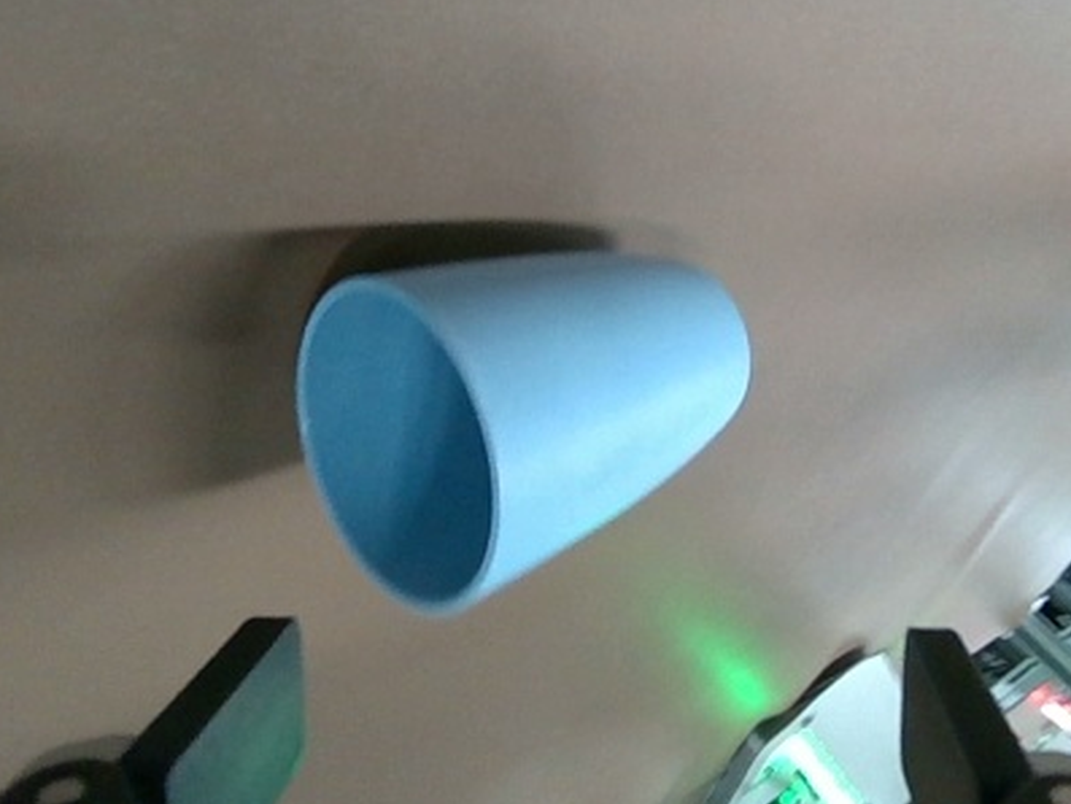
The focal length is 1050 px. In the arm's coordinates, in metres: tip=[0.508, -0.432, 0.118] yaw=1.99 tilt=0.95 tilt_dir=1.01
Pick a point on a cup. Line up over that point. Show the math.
Cup: at (519, 419)
Going straight down, the gripper lands at: (269, 253)
Offset right in the picture ≈ 0.021 m
Offset up in the picture ≈ -0.008 m
Picture right, in the arm's axes = (cos(yaw), sin(yaw)) = (cos(1.99), sin(1.99)) = (-0.407, 0.913)
Picture up, in the arm's axes = (-sin(yaw), cos(yaw)) = (-0.913, -0.407)
Move = offset right × picture right + offset up × picture up = 0.021 × (-0.407, 0.913) + (-0.008) × (-0.913, -0.407) = (-0.001, 0.022) m
Goal = tip + move = (0.508, -0.432) + (-0.001, 0.022) = (0.507, -0.410) m
Length of the move = √((-0.001)² + 0.022²) = 0.022 m
Already lined up (within 0.02 m)? 0.022 ≥ 0.02, so no
